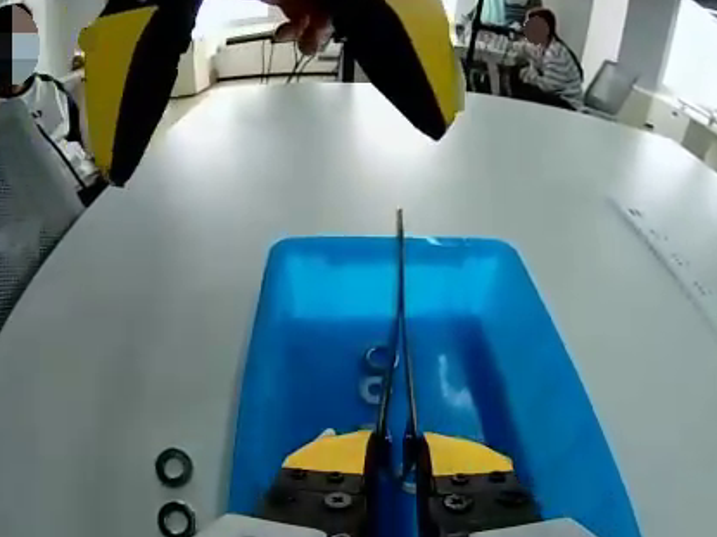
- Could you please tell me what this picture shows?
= A gripper with thin metal tips reaches over a blue tray holding a few small rings on a pale table, with more rings beside the tray and people in the room behind.
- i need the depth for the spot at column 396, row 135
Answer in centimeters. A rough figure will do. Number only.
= 44
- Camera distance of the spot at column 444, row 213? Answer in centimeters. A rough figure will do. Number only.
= 30
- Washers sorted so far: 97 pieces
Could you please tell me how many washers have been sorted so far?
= 97 pieces
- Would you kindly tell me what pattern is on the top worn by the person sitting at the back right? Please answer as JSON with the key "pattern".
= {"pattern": "striped"}
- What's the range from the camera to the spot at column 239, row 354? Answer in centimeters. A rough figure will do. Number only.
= 19
